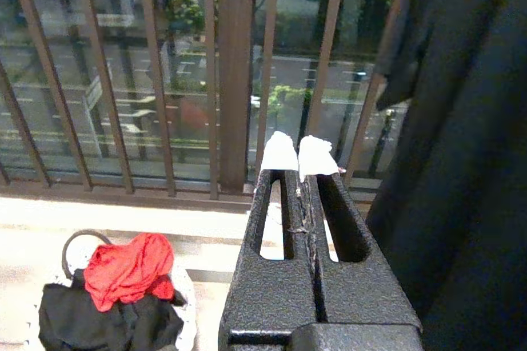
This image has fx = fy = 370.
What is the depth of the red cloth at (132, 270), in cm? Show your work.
True span ≈ 20.3 cm
Endpoints: (85, 279), (172, 263)
Span in the image = √((172 - 85)² + (279 - 263)²) = 88 px
Distance from the camera = focal length × true span / span in the image = 370 × 20.3 / 88 = 85.4 cm
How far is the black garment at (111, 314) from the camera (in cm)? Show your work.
True span ≈ 30.9 cm
Endpoints: (39, 314), (176, 314)
Span in the image = 176 - 39 = 137 px
Distance from the camera = focal length × true span / span in the image = 370 × 30.9 / 137 = 83.5 cm
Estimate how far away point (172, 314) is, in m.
0.866
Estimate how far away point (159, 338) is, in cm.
82.1
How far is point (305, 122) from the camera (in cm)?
98.8
